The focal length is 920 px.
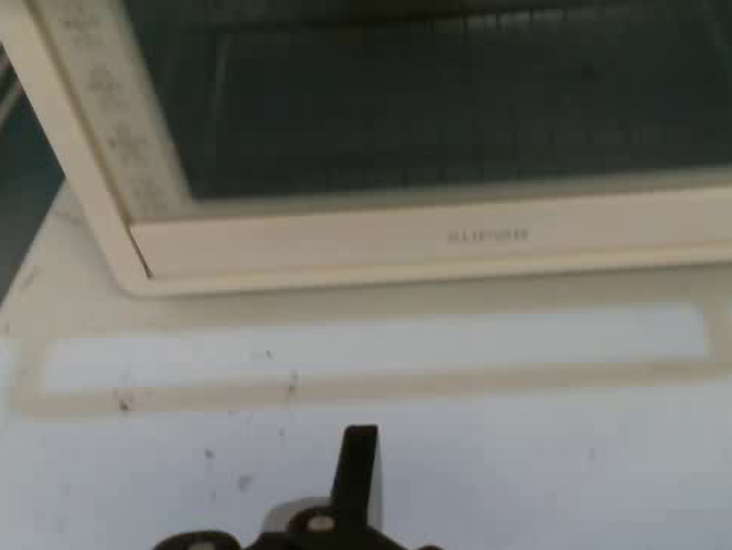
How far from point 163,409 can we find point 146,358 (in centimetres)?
3.3

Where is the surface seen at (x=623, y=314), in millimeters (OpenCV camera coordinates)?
(149, 23, 529)

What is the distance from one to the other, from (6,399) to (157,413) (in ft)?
0.275

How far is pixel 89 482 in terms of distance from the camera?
19.04 inches

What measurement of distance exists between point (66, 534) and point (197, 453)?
0.074m

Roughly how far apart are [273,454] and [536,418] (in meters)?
0.143

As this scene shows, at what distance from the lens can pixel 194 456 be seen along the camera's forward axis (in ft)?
1.628

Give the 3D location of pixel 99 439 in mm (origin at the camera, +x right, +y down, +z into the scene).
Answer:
(-142, 88, 501)

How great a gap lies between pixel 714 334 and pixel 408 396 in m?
0.178

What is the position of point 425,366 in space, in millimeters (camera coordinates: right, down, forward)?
(34, 52, 521)

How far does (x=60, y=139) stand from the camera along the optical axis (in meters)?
0.436

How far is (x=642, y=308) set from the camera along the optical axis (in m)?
0.529

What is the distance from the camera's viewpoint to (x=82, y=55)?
415 mm

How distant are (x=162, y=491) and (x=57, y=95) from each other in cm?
20.1

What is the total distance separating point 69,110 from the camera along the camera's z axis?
42.3 centimetres

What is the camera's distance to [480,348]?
1.721 feet

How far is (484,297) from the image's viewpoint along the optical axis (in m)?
0.541

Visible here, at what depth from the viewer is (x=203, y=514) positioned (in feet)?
1.531
